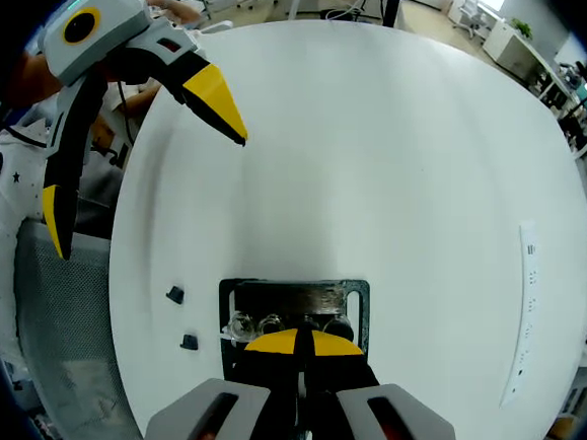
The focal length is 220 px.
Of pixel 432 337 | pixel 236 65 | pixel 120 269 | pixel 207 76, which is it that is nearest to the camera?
pixel 207 76

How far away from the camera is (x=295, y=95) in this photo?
0.245 m

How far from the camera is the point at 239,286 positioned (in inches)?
5.95

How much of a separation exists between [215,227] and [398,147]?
22.0 centimetres

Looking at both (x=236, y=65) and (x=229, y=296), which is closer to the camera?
(x=229, y=296)

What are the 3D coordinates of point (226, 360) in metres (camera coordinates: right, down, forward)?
(-0.066, 0.136, 0.171)

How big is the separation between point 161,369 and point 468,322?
0.361 m

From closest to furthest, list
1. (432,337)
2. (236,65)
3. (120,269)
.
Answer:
(432,337) < (120,269) < (236,65)

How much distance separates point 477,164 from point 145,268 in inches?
17.33

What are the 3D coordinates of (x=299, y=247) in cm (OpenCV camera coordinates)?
(0.6, 2.6, 19.8)

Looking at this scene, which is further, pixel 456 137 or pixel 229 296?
pixel 456 137

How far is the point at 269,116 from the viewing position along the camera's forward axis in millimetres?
239

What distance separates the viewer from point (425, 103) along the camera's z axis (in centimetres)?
23.2

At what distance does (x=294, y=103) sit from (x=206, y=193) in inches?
5.96

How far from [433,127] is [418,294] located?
211 mm

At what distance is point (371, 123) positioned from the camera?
0.744 feet

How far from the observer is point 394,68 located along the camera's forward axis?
0.254m

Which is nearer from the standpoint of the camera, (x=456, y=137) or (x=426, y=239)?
(x=426, y=239)

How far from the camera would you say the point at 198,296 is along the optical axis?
0.193 m

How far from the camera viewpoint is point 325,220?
7.96 inches

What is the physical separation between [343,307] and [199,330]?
0.484 feet

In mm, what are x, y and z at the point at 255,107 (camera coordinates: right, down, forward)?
(-48, -142, 244)

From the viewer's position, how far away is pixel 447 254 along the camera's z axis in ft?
0.600
